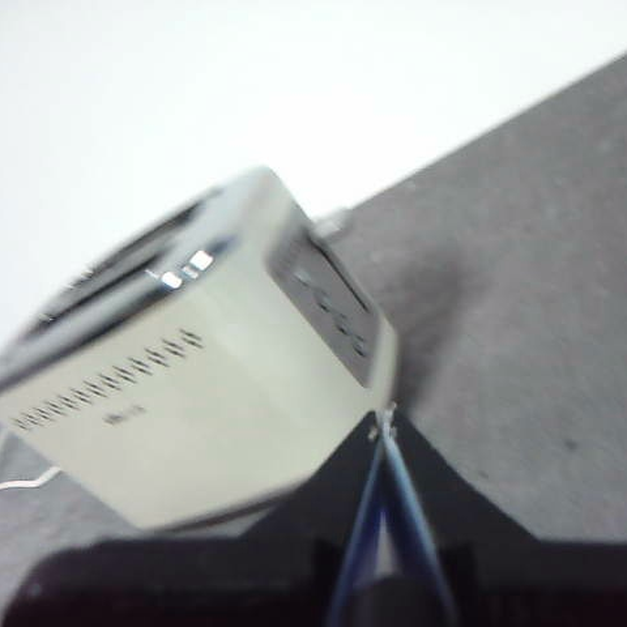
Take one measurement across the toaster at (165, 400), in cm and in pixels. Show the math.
True span ~ 23.7 cm
Edges: (69, 475), (341, 265)
Span in pixels = sqrt((341 - 69)**2 + (475 - 265)**2) = 344 px
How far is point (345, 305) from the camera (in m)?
0.40
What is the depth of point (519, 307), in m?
0.43
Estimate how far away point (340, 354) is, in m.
0.37
